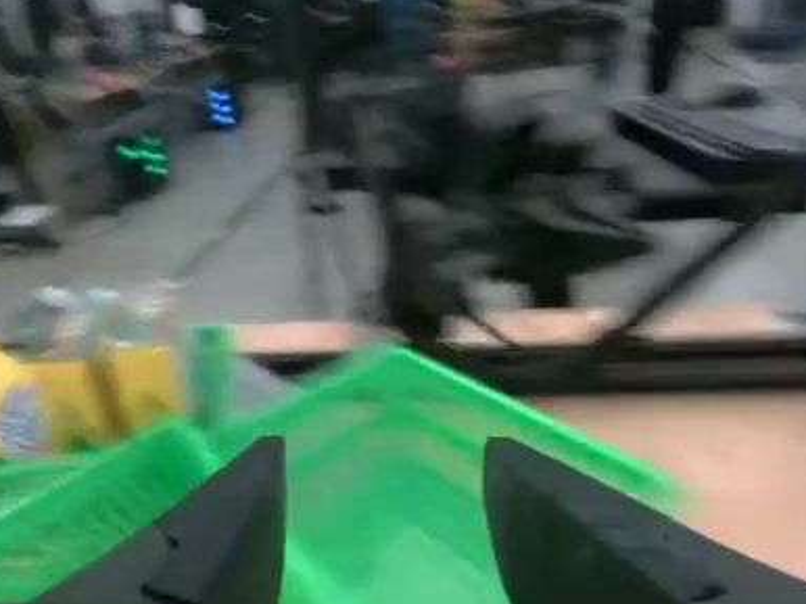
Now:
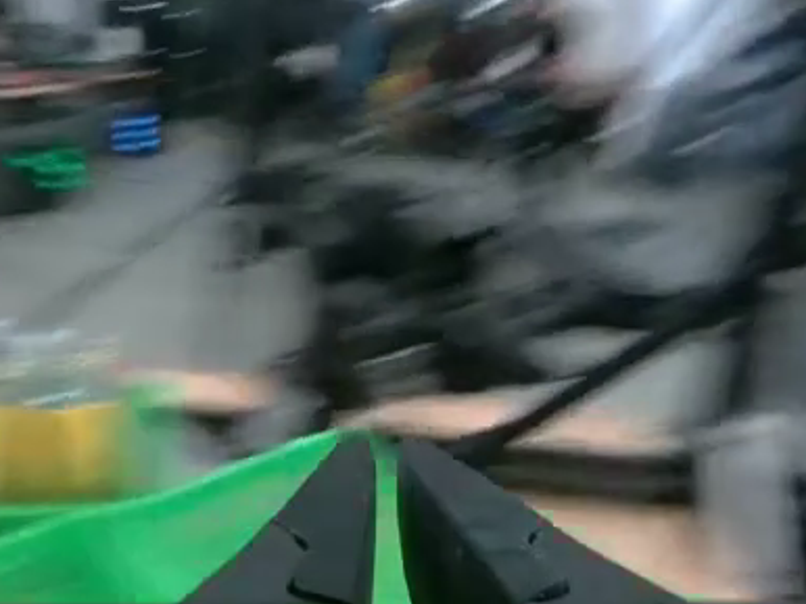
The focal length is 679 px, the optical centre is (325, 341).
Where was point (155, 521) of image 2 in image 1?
[215, 449]
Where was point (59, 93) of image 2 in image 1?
[141, 84]
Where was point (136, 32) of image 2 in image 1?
[197, 12]
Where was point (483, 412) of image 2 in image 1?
[576, 325]
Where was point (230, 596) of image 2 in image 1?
on the gripper
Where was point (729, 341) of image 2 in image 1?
out of view
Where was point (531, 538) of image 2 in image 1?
on the gripper
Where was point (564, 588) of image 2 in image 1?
on the gripper
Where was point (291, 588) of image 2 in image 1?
on the gripper
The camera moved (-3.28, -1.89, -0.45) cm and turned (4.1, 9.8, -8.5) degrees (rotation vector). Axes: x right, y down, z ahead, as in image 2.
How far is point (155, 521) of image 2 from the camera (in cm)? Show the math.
In image 1: (215, 449)
Lens distortion: small
With the camera's turn undone = (215, 449) rotated by (-4.1, -9.8, 8.5) degrees = (69, 478)
Shift in x = 69 - 155 = -86 px
Pixels from centre = 69 - 325 = -256 px
Depth = (focal length * move right - pixels from centre * move ahead) / shift = (679 * (-3.28) - (-256) * (-0.45)) / (-86) = (-2227.12 - 115.2) / (-86) = -2342.32 / (-86) = 27.2 cm
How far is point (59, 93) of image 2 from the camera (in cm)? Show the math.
In image 1: (141, 84)
Lens distortion: small
With the camera's turn undone = (141, 84) rotated by (-4.1, -9.8, 8.5) degrees = (55, 91)
Shift in x = 55 - 59 = -4 px, too small to triangulate
Depth by eye: about 485.7 cm
